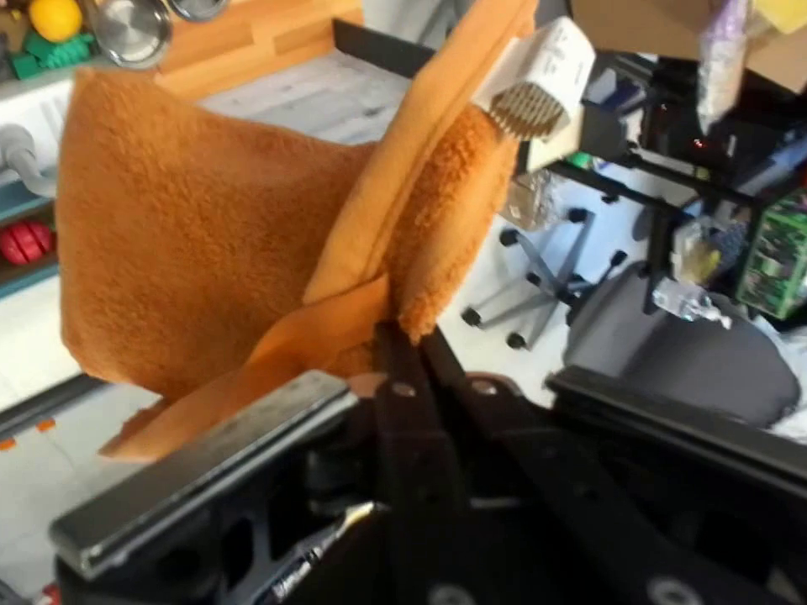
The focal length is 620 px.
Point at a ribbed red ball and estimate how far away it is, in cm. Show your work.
Position in the image: (28, 242)
Edge pixels: (20, 222), (33, 261)
Size in the image = sqrt((33 - 20)**2 + (261 - 222)**2) = 41 px
Real size ~ 4.6 cm
Distance from the camera = focal length * real size / size in the image = 620 * 4.6 / 41 = 69.6 cm
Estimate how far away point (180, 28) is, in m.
0.823
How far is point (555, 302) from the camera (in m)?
2.572
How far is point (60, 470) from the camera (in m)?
1.755
